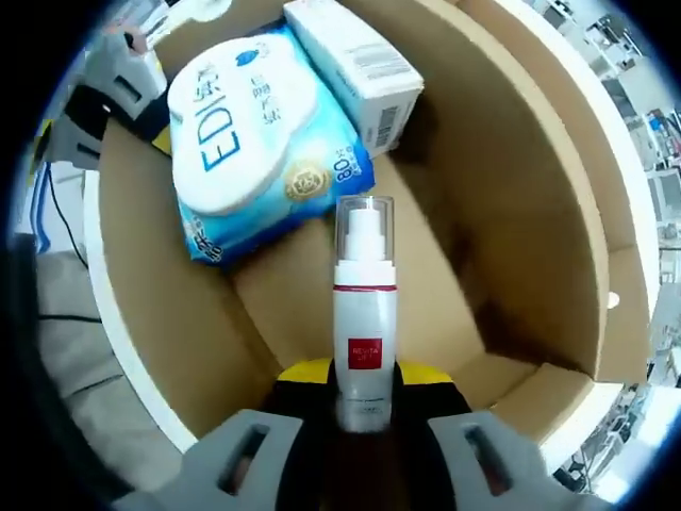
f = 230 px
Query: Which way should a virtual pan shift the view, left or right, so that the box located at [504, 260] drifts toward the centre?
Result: right
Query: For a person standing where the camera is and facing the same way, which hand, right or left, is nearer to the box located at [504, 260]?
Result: right
